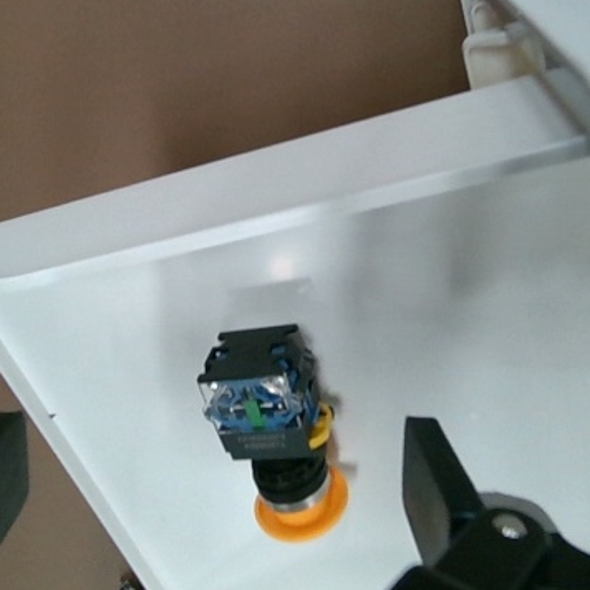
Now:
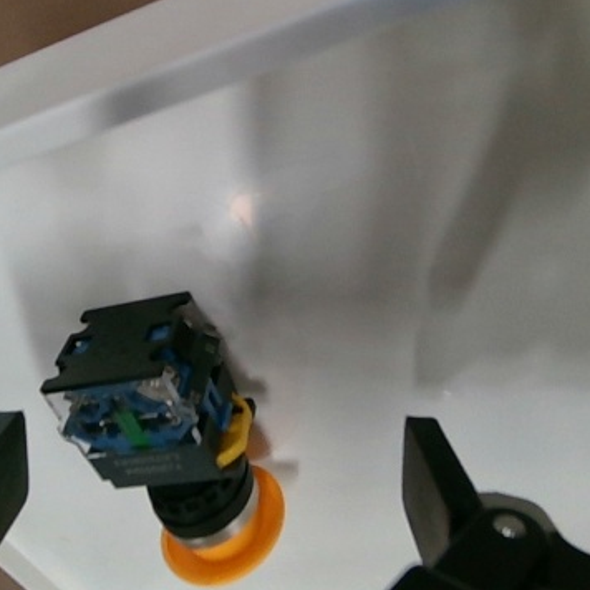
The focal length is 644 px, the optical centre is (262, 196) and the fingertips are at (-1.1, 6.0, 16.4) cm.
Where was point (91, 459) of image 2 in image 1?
[221, 435]
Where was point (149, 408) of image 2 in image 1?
[269, 399]
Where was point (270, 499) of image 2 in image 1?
[337, 487]
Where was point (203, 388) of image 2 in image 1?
[304, 391]
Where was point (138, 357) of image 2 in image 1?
[264, 362]
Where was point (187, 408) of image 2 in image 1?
[295, 400]
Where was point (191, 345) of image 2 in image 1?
[298, 360]
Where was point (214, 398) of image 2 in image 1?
[308, 401]
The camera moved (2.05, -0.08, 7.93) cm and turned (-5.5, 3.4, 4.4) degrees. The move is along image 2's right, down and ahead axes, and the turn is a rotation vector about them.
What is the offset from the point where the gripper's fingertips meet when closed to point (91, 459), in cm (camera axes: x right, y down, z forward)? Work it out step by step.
Match in image 1: (221, 435)
Lens distortion: small
With the camera's turn undone = (221, 435) rotated by (5.5, -3.4, -4.4) degrees = (200, 372)
Shift in x = 200 − 91 = 109 px
Pixels from centre = 200 − 262 = -62 px
Depth = (focal length × move right − pixels from centre × move ahead) / shift = (644 × 2.05 − (-62) × 7.93) / 109 = (1320.2 − (-491.66)) / 109 = 1811.86 / 109 = 16.6 cm
Right of the camera = (x − centre x) × depth / focal length = (91 − 262) × 16.6 / 644 = -4.4 cm
Down from the camera = (y − centre y) × depth / focal length = (459 − 196) × 16.6 / 644 = 6.8 cm
From the fingertips = (right, down, depth) − fingertips = (-4.4, 6.8, 16.6) − (-1.1, 6.0, 16.4) = (-3.3, 0.8, 0.2) cm
Would closing now pinch that exact spot? maybe
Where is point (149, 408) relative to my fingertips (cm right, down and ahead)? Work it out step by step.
Match in image 1: (269, 399)
Lens distortion: small
With the camera's turn undone = (269, 399) rotated by (5.5, -3.4, -4.4) degrees = (244, 333)
Shift in x = 244 − 149 = 95 px
Pixels from centre = 244 − 262 = -18 px
Depth = (focal length × move right − pixels from centre × move ahead) / shift = (644 × 2.05 − (-18) × 7.93) / 95 = (1320.2 − (-142.74)) / 95 = 1462.94 / 95 = 15.4 cm
Right of the camera = (x − centre x) × depth / focal length = (149 − 262) × 15.4 / 644 = -2.7 cm
Down from the camera = (y − centre y) × depth / focal length = (408 − 196) × 15.4 / 644 = 5.1 cm
From the fingertips = (right, down, depth) − fingertips = (-2.7, 5.1, 15.4) − (-1.1, 6.0, 16.4) = (-1.6, -0.9, -1.0) cm
Would closing now pinch that exact spot? maybe
